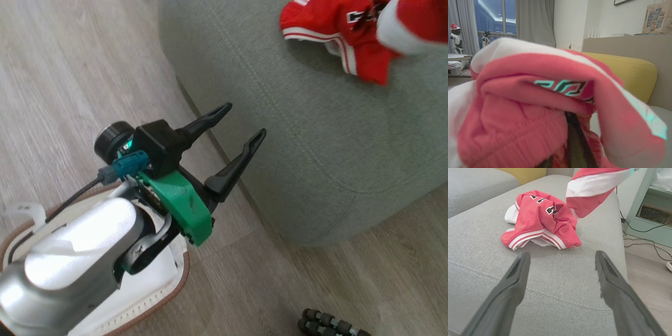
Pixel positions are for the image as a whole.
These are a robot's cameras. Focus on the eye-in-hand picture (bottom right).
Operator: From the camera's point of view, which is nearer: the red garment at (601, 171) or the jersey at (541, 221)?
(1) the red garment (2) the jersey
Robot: 1
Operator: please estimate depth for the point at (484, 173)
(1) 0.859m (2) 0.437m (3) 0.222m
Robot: 1
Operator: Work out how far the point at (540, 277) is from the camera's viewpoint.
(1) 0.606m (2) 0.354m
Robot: 2
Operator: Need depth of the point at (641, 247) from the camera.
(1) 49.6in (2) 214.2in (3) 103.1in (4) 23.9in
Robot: 1
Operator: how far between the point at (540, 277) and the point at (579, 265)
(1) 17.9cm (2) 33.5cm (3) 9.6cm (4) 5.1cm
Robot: 3
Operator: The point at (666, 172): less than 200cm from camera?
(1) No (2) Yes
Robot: 2
